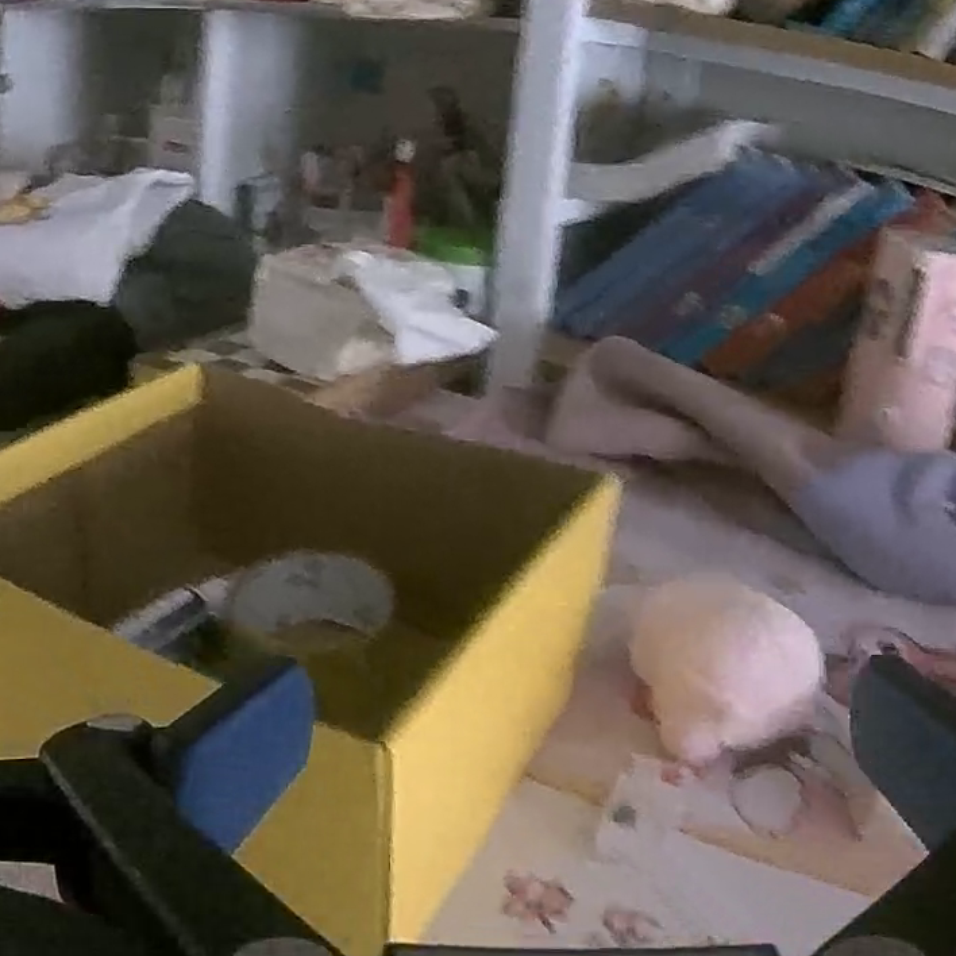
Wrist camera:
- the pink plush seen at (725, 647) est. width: 8.5 centimetres.
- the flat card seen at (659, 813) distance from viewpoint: 40.6 centimetres.
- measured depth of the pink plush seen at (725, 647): 44.0 centimetres.
